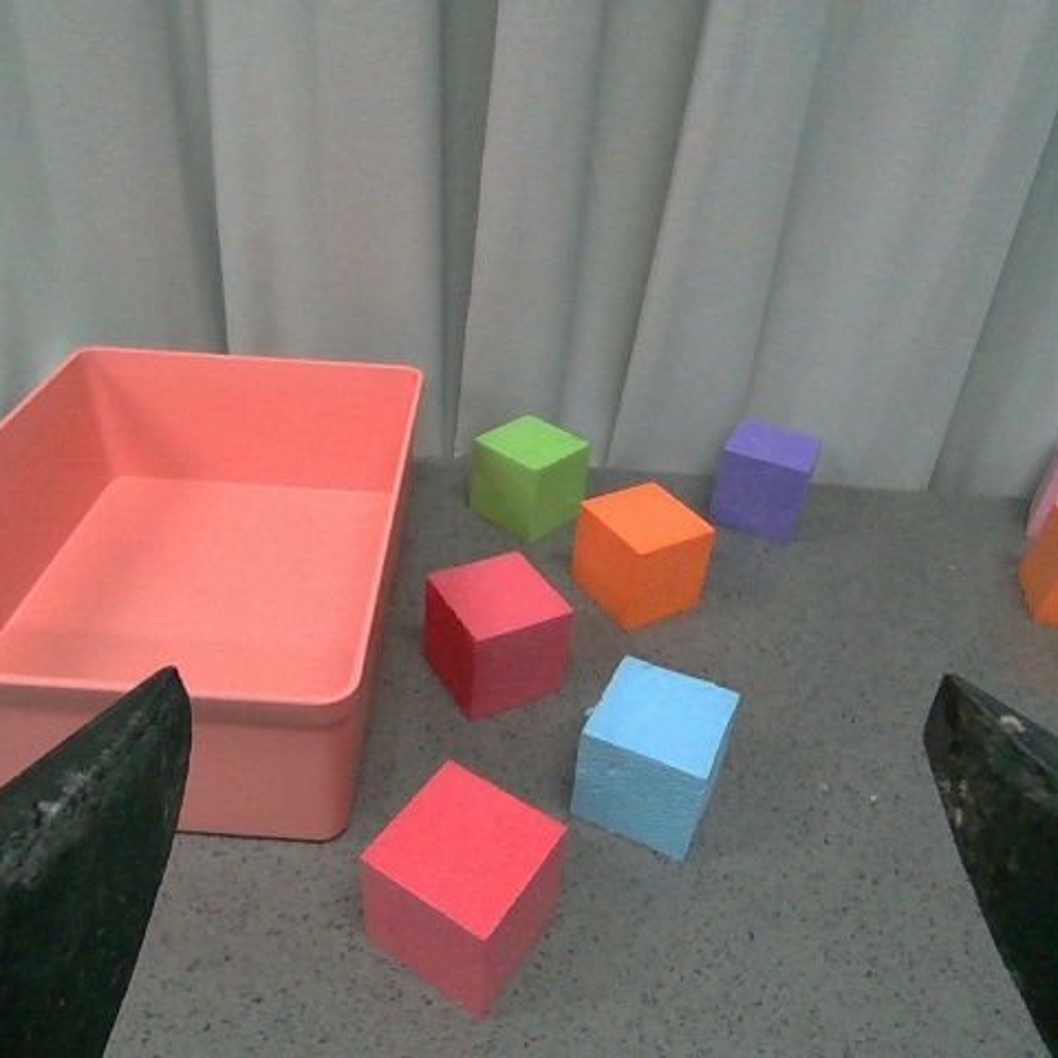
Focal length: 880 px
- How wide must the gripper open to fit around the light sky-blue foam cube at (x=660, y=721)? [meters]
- approx. 0.06m
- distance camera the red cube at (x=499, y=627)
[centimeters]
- approx. 45cm
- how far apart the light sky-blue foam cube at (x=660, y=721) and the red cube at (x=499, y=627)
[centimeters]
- approx. 10cm
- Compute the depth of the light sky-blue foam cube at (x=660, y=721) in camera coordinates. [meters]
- approx. 0.40m
